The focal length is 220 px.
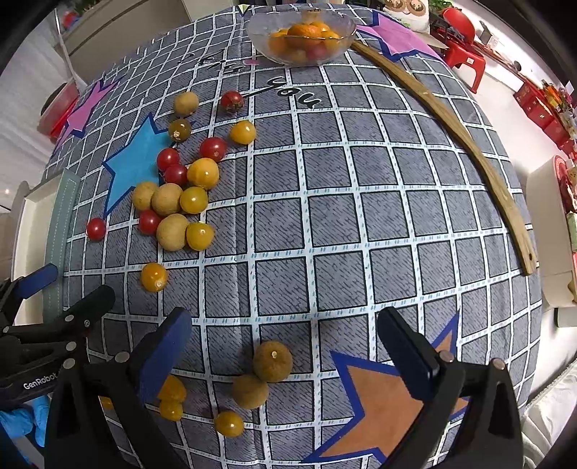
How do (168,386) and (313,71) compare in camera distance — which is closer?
(168,386)

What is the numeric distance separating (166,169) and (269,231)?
10.4 centimetres

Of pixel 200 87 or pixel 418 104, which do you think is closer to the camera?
pixel 418 104

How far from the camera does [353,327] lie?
0.446 ft

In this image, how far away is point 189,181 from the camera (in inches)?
6.05

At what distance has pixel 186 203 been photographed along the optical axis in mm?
149

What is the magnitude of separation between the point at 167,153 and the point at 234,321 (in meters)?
0.148

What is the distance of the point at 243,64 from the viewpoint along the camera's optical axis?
0.664 feet

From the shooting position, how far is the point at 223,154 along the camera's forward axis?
16.2 centimetres

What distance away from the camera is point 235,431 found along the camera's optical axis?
113 mm

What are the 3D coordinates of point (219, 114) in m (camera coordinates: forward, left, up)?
(0.184, 0.063, 0.129)

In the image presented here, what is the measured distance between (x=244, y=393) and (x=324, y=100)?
248 millimetres

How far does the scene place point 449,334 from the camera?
0.125 metres

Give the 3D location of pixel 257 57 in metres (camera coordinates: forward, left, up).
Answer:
(0.204, 0.033, 0.238)

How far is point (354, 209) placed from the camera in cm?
15.3

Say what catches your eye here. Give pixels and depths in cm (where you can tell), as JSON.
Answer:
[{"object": "wooden stick", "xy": [468, 144]}, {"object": "glass bowl", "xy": [301, 34]}, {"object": "grey checked tablecloth", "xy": [360, 202], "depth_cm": 15.3}]

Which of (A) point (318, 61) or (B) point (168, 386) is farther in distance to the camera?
(A) point (318, 61)

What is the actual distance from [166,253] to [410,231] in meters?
0.190
